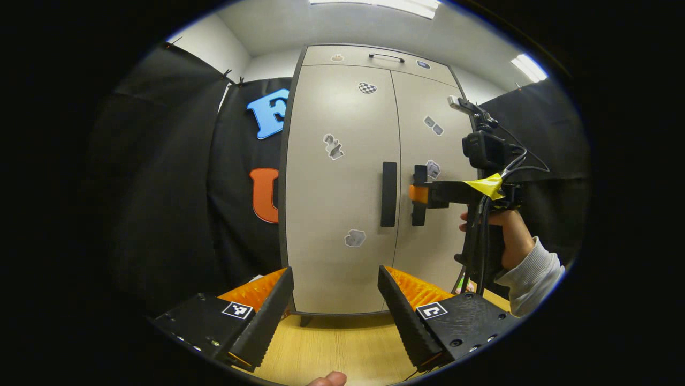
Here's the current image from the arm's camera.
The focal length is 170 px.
Distance (the spot at pixel (260, 131), the spot at pixel (324, 143)) (centimeters):
60
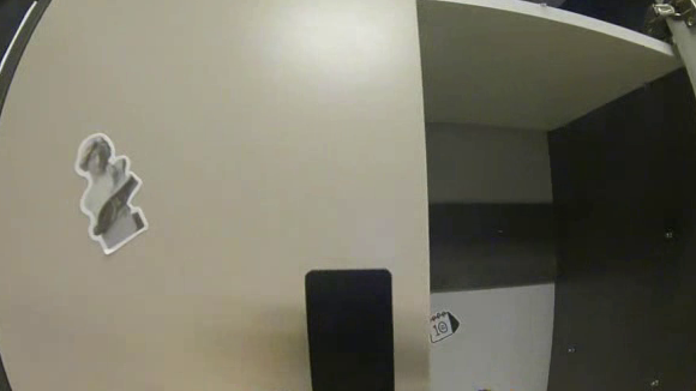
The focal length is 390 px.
Distance (the spot at pixel (467, 216), the spot at pixel (478, 103)) (centimeters):
16
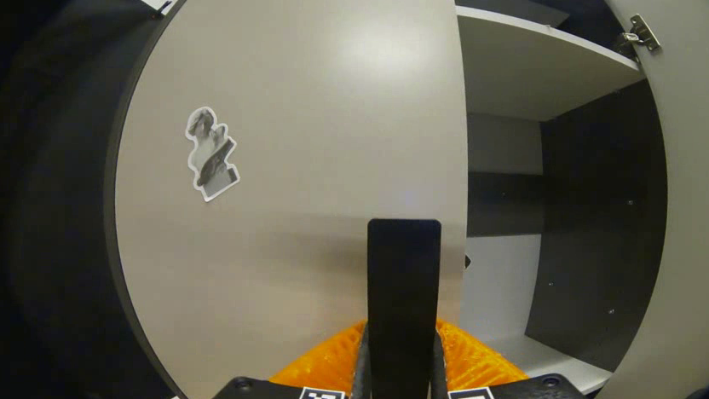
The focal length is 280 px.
Distance (the spot at pixel (244, 160), the spot at pixel (262, 383)) (centimeters):
12
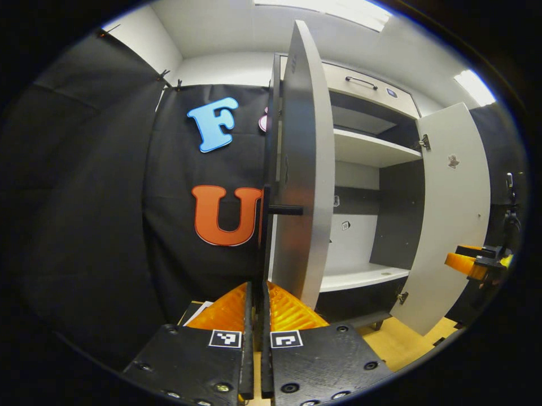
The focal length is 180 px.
Distance (the spot at pixel (334, 213), the spot at pixel (215, 170)) (centimeters):
52
